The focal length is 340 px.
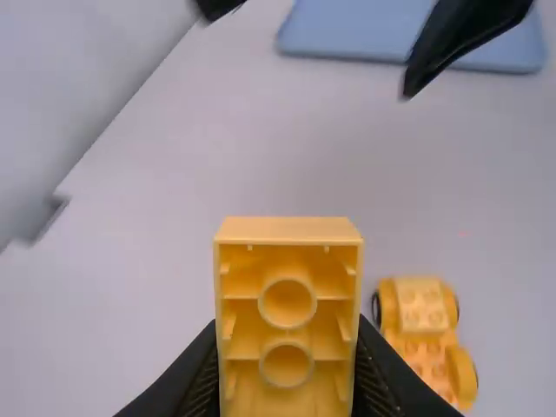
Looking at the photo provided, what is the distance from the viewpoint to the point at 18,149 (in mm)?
371

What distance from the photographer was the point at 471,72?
1.474 ft

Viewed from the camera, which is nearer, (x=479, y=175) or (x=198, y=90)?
(x=479, y=175)

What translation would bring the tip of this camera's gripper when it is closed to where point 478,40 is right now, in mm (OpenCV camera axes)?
(74, -101, 35)

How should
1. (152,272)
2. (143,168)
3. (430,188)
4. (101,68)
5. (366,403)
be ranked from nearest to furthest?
(366,403)
(152,272)
(430,188)
(143,168)
(101,68)

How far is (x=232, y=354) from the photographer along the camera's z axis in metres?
0.077

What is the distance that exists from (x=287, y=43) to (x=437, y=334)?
1.528ft

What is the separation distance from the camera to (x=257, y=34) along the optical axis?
0.552 metres

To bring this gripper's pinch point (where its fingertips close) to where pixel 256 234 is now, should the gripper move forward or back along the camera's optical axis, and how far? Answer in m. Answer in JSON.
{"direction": "back", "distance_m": 0.019}

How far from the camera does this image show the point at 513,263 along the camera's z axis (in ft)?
0.965

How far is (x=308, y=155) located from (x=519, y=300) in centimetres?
24.2

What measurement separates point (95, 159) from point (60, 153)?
1.86 inches

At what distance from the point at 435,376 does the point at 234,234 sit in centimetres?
21.9

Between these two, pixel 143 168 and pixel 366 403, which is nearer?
pixel 366 403

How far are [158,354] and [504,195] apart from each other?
0.354m

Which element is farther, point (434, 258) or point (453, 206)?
point (453, 206)

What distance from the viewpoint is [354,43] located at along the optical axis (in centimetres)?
50.8

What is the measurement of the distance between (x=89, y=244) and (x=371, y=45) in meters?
0.458

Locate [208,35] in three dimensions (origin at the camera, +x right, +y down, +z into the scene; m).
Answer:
(-0.130, -0.296, 0.564)

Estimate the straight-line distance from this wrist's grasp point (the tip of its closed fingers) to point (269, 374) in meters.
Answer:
0.018

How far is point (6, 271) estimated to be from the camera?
0.334 m

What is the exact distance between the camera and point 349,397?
7.9 cm

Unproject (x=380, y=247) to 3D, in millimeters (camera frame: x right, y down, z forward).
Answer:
(87, 33, 314)

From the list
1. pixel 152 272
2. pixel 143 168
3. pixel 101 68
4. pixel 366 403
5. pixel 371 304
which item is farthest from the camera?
pixel 101 68

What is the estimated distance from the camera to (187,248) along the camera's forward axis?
1.082 feet

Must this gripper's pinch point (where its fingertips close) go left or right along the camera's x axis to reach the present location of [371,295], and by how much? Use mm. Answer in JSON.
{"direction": "right", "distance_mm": 73}

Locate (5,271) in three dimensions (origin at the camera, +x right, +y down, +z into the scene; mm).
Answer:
(-278, 59, 334)
